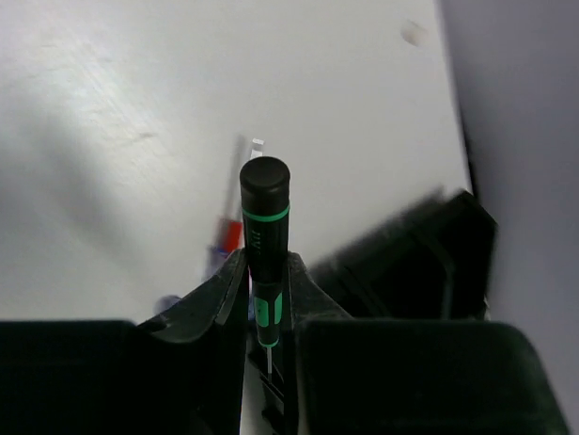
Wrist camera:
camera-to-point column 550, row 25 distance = 375mm.
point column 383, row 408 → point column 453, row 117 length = 531mm.
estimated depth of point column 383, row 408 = 30mm.
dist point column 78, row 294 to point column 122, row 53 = 159mm.
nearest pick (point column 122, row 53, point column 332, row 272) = Point column 122, row 53.
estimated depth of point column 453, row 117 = 494mm.
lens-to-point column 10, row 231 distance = 209mm.
